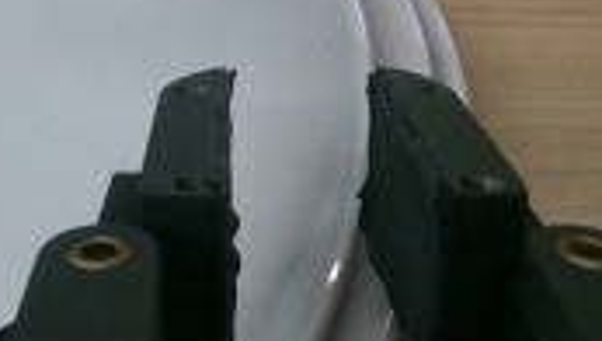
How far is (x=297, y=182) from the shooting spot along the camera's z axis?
116mm

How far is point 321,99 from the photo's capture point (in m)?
0.124

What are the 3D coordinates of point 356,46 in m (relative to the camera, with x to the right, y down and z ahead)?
(0.009, -0.020, 0.119)

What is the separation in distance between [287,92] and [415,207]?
0.185ft

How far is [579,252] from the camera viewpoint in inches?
2.95

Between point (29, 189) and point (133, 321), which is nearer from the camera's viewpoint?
point (133, 321)

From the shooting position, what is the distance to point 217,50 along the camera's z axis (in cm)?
15.9

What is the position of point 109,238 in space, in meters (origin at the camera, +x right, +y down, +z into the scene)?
(-0.017, 0.006, 0.068)

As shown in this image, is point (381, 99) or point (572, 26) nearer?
point (381, 99)

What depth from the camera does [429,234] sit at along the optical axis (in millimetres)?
79

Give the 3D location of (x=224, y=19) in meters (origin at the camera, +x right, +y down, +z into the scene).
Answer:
(-0.017, -0.033, 0.160)

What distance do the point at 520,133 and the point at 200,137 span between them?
8.1cm

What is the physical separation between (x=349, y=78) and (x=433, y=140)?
37mm

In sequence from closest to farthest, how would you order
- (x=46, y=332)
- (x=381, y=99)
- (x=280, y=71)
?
(x=46, y=332) < (x=381, y=99) < (x=280, y=71)

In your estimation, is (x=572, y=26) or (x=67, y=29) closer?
(x=572, y=26)

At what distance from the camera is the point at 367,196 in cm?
9.7

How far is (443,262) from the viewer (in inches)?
3.02

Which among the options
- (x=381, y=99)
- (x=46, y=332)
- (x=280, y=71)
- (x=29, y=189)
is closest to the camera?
(x=46, y=332)

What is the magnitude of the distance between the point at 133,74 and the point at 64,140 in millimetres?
22

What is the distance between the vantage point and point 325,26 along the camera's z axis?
0.131 m

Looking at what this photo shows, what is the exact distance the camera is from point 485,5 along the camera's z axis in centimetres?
16.2

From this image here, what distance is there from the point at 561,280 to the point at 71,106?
0.130 meters
